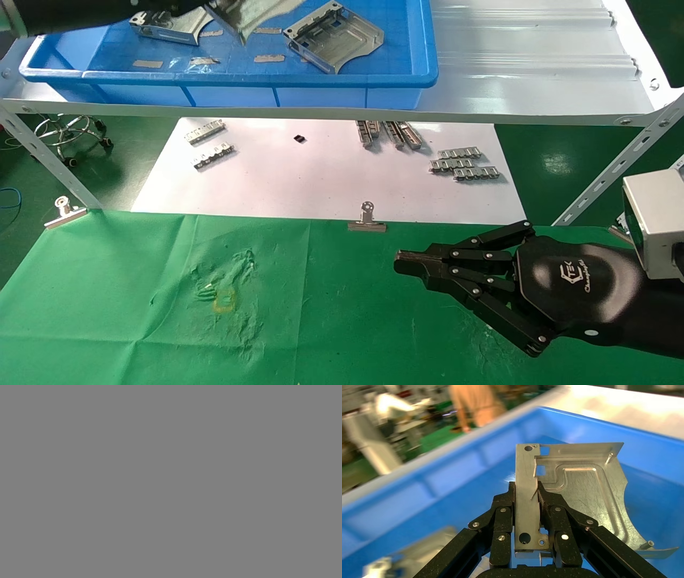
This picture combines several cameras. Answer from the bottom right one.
<question>Estimate the distance between the camera and the point at [353, 507].
A. 6.0 inches B. 10.2 inches C. 3.5 inches D. 17.5 inches</question>
<answer>B.</answer>
<question>Tell me the distance between the camera and the point at [530, 507].
A. 5.7 inches B. 9.0 inches C. 3.6 inches D. 14.2 inches</question>
<answer>A.</answer>
<question>Estimate the distance between the camera and the point at [665, 522].
A. 9.4 inches B. 5.6 inches C. 3.3 inches</question>
<answer>A.</answer>
<question>So how far is the point at [466, 487] from the point at [665, 522]?
A. 6.3 inches B. 3.1 inches C. 12.9 inches</question>
<answer>C.</answer>
<question>Estimate how far the point at [530, 507] lies from the point at [490, 498] in the physical scene.
A. 7.3 inches B. 10.3 inches C. 5.2 inches</question>
<answer>A.</answer>
